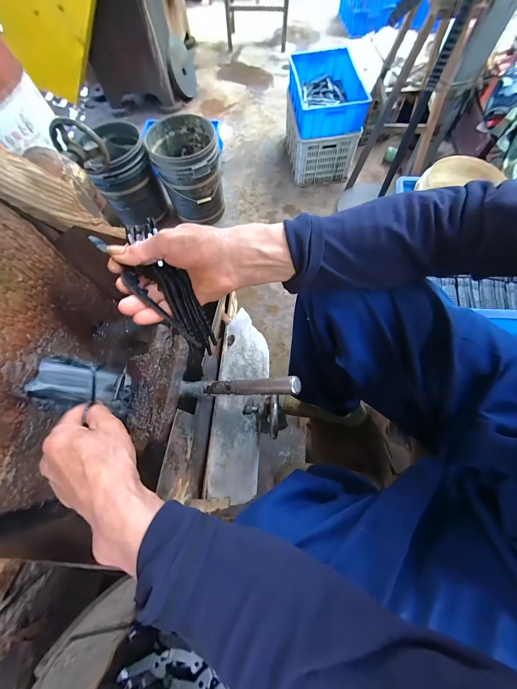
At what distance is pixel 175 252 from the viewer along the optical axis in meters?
0.245

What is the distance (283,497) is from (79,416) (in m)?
0.237

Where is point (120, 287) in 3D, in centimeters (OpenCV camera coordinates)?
(-14.1, -5.8, 26.0)

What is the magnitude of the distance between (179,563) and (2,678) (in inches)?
17.37

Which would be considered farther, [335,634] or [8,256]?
[8,256]

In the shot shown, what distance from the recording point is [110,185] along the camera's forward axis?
134.0cm

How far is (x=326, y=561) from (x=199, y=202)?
5.445ft

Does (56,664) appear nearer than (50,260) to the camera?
Yes

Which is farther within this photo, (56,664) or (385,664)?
(56,664)

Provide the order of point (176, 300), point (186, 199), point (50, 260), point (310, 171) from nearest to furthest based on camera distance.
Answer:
1. point (176, 300)
2. point (50, 260)
3. point (186, 199)
4. point (310, 171)

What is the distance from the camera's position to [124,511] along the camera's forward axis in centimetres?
19.9

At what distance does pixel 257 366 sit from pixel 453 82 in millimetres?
1590

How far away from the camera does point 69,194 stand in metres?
0.394

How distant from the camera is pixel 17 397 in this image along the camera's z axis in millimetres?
348

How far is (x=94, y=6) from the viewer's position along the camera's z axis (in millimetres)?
1587

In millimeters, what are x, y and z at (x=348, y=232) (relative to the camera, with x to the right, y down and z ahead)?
(90, -112, 255)

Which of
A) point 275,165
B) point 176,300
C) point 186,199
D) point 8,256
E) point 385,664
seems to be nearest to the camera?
point 385,664

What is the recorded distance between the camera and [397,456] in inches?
25.33

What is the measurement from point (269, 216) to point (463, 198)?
61.64 inches

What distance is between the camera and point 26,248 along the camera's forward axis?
0.391m

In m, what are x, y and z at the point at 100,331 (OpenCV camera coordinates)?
(-0.364, -0.030, 0.586)

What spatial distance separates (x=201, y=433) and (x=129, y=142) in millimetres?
1811

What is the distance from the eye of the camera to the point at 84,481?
21.8 cm
